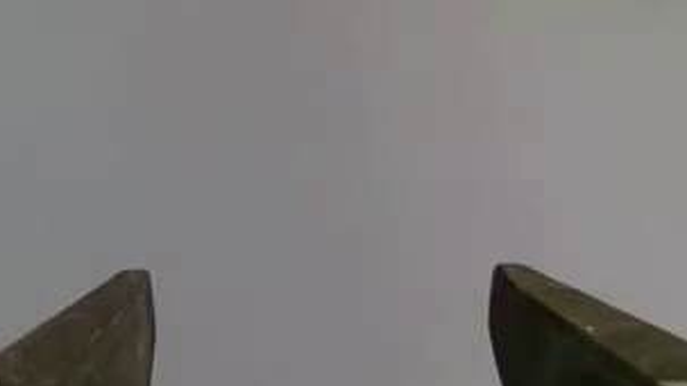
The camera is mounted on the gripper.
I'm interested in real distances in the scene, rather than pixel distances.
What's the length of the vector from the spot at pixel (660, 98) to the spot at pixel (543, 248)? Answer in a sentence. The real-world distance between the spot at pixel (660, 98) and the spot at pixel (543, 248) is approximately 4.1 inches.
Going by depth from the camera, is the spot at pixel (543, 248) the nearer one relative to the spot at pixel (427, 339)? no
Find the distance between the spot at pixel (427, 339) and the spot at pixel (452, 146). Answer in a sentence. The distance separating the spot at pixel (427, 339) and the spot at pixel (452, 146) is roughly 2.7 inches.
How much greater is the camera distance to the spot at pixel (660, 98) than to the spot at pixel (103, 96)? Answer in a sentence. Seen from the camera, the spot at pixel (660, 98) lies further off than the spot at pixel (103, 96) by about 4.3 inches.
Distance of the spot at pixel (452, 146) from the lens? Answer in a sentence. The estimated depth of the spot at pixel (452, 146) from the camera is 9.8 inches.
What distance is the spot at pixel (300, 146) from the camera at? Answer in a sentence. The distance from the camera to the spot at pixel (300, 146) is 8.8 inches.
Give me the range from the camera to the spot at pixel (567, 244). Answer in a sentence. The camera is separated from the spot at pixel (567, 244) by 9.9 inches.
